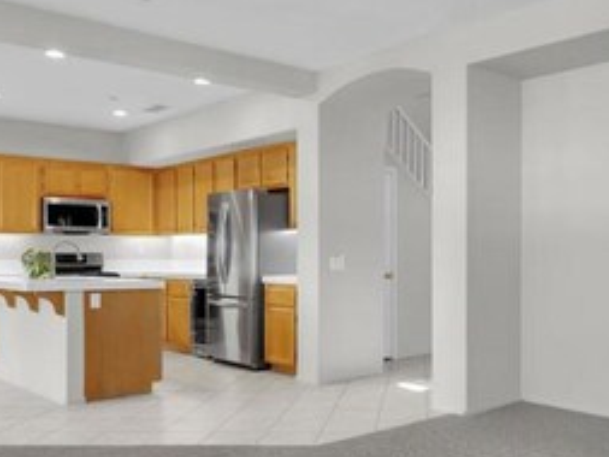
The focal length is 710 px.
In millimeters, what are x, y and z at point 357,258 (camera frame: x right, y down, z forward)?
(526, 289, 6577)

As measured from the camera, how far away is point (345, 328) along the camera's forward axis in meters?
6.46

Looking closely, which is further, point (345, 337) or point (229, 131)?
point (229, 131)

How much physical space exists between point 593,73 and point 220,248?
422 centimetres

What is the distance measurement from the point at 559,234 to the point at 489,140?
0.87 metres

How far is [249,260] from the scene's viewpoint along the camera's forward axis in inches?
283

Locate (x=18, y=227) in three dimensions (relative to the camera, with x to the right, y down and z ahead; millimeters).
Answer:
(-3212, 15, 8753)

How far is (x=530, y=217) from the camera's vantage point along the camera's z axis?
5276mm

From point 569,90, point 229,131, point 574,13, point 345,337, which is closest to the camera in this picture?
point 574,13

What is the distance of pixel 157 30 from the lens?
540 centimetres

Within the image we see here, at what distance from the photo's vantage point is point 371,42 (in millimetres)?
5468

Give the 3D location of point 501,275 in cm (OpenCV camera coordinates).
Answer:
(151, 36, 517)

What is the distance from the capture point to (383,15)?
4.86 metres

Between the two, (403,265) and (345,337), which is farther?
(403,265)

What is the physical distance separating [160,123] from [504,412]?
568 centimetres

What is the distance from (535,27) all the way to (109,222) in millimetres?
6316

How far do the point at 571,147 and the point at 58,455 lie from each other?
12.9 ft

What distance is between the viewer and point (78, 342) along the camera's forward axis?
5.74 m

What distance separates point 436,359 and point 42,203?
5.62 meters

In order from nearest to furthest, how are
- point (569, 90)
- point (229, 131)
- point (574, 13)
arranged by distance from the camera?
point (574, 13) → point (569, 90) → point (229, 131)

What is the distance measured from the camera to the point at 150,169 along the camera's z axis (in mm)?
9783

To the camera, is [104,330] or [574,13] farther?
[104,330]

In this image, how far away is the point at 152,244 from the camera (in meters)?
9.93
